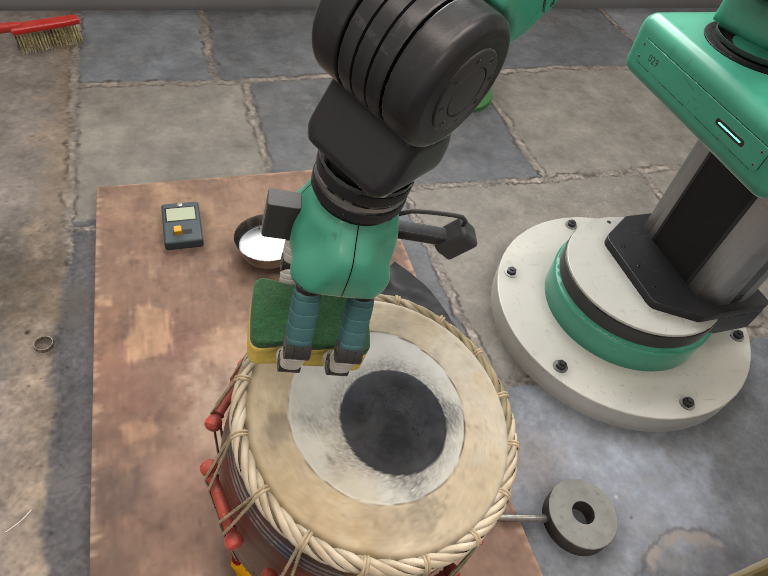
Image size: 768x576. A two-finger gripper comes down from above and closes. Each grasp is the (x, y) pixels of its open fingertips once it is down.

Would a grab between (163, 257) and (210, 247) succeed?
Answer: No

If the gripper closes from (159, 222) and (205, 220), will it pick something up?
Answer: Yes

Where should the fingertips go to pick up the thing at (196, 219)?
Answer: [[158, 229], [206, 224]]

